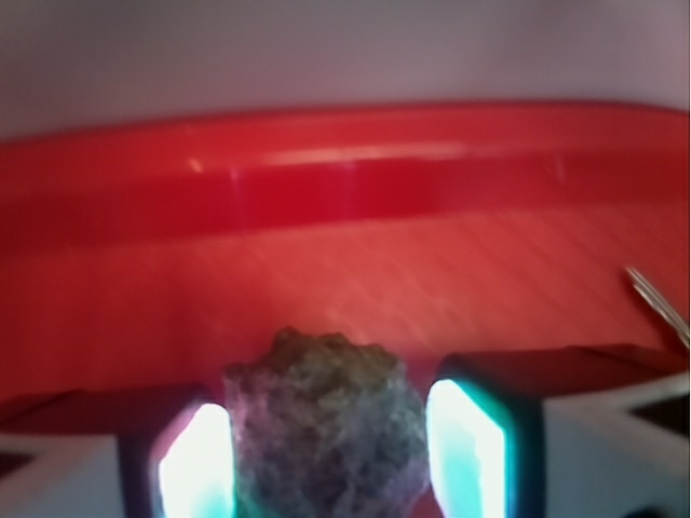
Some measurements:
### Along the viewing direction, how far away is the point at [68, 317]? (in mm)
96 mm

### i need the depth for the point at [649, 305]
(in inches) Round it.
4 in

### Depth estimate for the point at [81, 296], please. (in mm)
98 mm

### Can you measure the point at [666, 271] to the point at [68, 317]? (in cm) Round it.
18 cm

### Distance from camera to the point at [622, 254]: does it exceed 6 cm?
yes

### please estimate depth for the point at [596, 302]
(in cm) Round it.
10 cm

